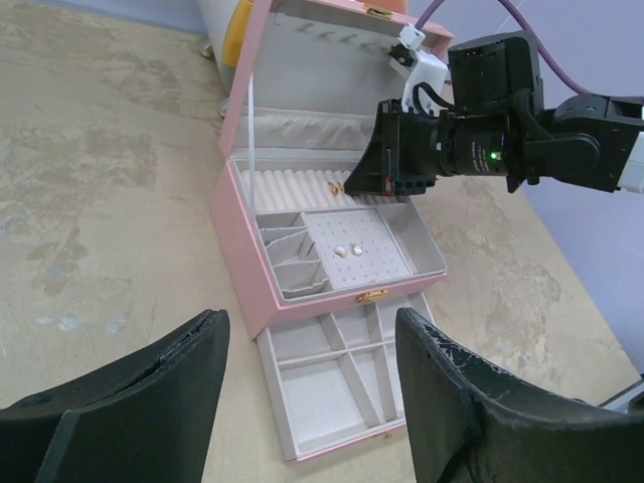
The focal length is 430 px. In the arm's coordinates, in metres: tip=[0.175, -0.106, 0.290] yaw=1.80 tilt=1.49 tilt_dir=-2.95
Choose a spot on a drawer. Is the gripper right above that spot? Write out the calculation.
Drawer: at (328, 352)
Going straight down, the gripper lands at: (169, 464)
Gap right in the image ≈ 0.130 m
Gap up in the image ≈ 0.111 m
Image right, in the arm's axes = (cos(yaw), sin(yaw)) = (cos(1.80), sin(1.80)) = (-0.227, 0.974)
Image up, in the arm's axes = (-sin(yaw), cos(yaw)) = (-0.974, -0.227)
Move = gap right × image right + gap up × image up = 0.130 × (-0.227, 0.974) + 0.111 × (-0.974, -0.227) = (-0.138, 0.101) m
Target = tip + move = (0.175, -0.106) + (-0.138, 0.101) = (0.037, -0.005) m
Length of the move = √((-0.138)² + 0.101²) = 0.171 m
Lined up (within 0.02 m)? 0.171 ≥ 0.02, so no
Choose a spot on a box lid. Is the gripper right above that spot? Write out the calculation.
Box lid: at (313, 57)
Going straight down, the gripper lands at: (169, 464)
Gap right in the image ≈ 0.030 m
Gap up in the image ≈ 0.334 m
Image right, in the arm's axes = (cos(yaw), sin(yaw)) = (cos(1.80), sin(1.80)) = (-0.227, 0.974)
Image up, in the arm's axes = (-sin(yaw), cos(yaw)) = (-0.974, -0.227)
Move = gap right × image right + gap up × image up = 0.030 × (-0.227, 0.974) + 0.334 × (-0.974, -0.227) = (-0.332, -0.047) m
Target = tip + move = (0.175, -0.106) + (-0.332, -0.047) = (-0.157, -0.153) m
Length of the move = √((-0.332)² + (-0.047)²) = 0.335 m
Lined up (within 0.02 m)? 0.335 ≥ 0.02, so no
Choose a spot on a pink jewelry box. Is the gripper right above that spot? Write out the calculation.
Pink jewelry box: at (334, 257)
Going straight down, the gripper lands at: (169, 464)
Gap right in the image ≈ 0.111 m
Gap up in the image ≈ 0.194 m
Image right, in the arm's axes = (cos(yaw), sin(yaw)) = (cos(1.80), sin(1.80)) = (-0.227, 0.974)
Image up, in the arm's axes = (-sin(yaw), cos(yaw)) = (-0.974, -0.227)
Move = gap right × image right + gap up × image up = 0.111 × (-0.227, 0.974) + 0.194 × (-0.974, -0.227) = (-0.214, 0.064) m
Target = tip + move = (0.175, -0.106) + (-0.214, 0.064) = (-0.039, -0.042) m
Length of the move = √((-0.214)² + 0.064²) = 0.223 m
Lined up (within 0.02 m)? 0.223 ≥ 0.02, so no
